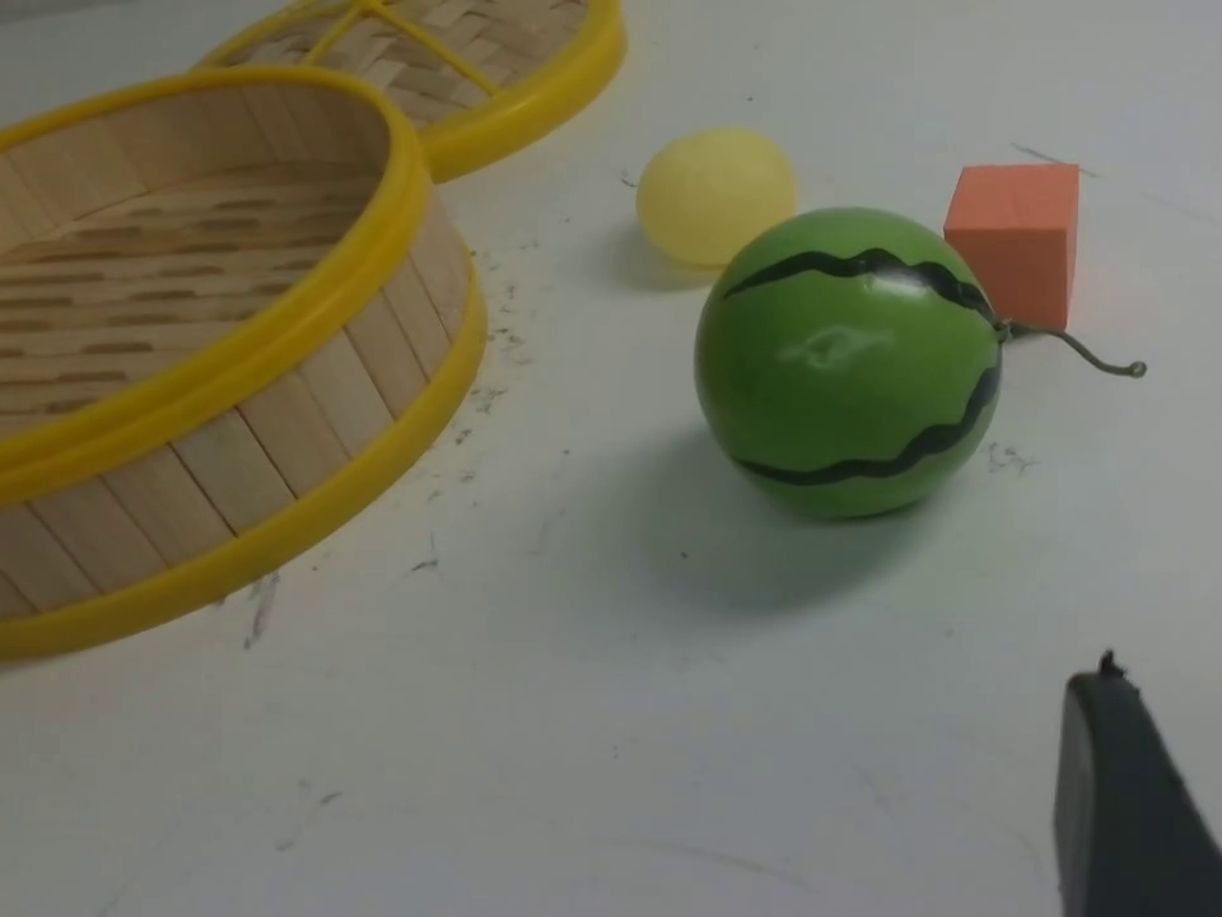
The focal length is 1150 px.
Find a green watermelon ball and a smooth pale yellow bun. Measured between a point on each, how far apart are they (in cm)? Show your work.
Green watermelon ball: pixel (850, 329), depth ≈ 25.5 cm
Smooth pale yellow bun: pixel (716, 182), depth ≈ 38.0 cm
Gap in the image plane ≈ 7.4 cm
Depth gap = 38.0 - 25.5 = 12.5 cm
Total distance = √(gap in the image plane² + depth gap²) = √(7.4² + 12.5²) = 14.5 cm
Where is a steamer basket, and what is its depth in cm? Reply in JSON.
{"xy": [257, 271], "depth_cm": 39.4}
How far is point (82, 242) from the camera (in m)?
0.432
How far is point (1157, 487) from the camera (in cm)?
29.5
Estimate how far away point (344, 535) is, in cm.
33.5
